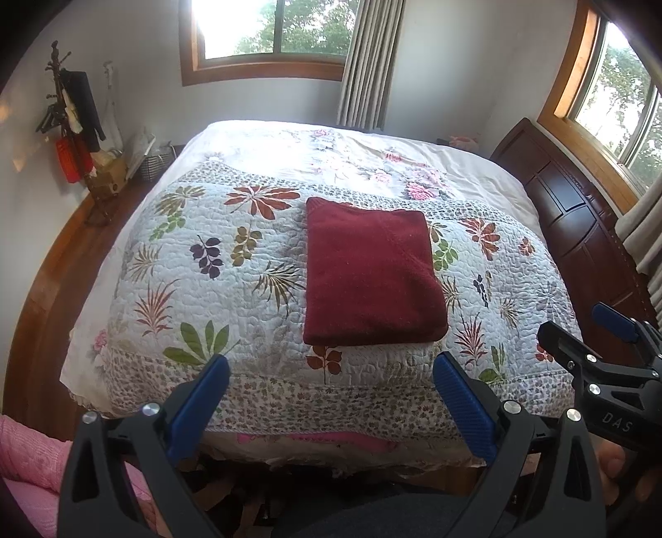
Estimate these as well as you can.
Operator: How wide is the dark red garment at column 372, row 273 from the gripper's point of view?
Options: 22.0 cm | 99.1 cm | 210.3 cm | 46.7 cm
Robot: 22.0 cm
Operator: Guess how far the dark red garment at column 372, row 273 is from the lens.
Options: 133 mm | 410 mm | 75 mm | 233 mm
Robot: 410 mm
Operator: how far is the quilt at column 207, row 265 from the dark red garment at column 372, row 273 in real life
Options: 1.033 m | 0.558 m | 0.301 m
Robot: 0.301 m
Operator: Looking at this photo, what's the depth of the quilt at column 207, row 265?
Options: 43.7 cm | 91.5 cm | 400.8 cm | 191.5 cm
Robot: 43.7 cm
